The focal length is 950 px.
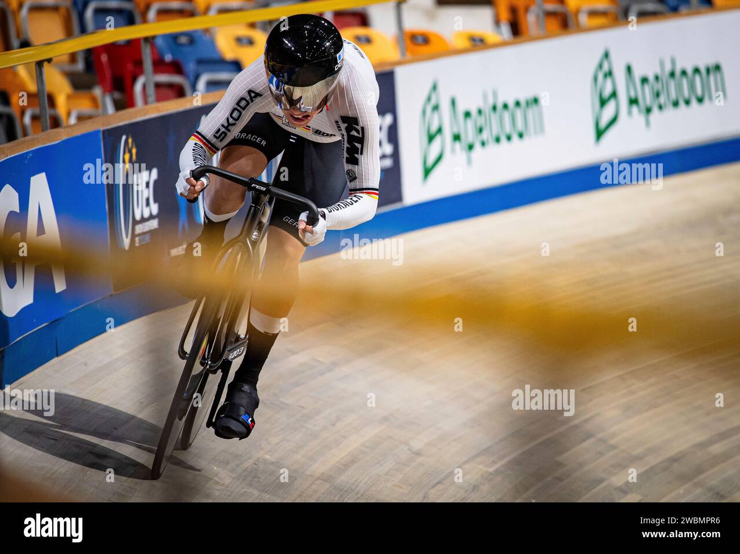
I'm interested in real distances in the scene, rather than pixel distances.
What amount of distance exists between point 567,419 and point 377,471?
890 millimetres

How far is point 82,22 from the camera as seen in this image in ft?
23.4

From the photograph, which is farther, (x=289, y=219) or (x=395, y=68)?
(x=395, y=68)

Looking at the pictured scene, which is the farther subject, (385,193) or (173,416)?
(385,193)

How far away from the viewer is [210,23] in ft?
17.2

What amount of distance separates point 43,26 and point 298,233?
450cm

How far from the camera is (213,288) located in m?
3.33

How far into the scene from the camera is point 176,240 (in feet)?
16.6

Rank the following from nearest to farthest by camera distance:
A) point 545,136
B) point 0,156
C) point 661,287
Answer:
point 0,156
point 661,287
point 545,136

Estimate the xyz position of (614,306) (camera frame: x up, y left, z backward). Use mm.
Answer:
(-160, -1338, -5196)

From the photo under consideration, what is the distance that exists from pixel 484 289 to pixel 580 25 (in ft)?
14.1

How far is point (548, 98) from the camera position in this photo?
7192mm

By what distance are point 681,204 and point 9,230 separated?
16.7 feet

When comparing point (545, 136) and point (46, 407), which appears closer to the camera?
point (46, 407)

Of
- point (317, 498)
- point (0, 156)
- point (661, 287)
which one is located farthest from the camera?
point (661, 287)

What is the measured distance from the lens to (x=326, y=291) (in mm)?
5376

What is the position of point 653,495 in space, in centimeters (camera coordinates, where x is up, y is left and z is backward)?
(-77, -99, -333)

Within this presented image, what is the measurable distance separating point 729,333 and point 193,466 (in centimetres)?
281

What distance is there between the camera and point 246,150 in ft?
11.9

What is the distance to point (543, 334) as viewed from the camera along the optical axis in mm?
4893

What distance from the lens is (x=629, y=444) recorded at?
373 cm

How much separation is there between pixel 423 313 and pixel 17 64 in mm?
2389

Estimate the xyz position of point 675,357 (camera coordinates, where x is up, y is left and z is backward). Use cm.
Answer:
(-38, -146, -455)
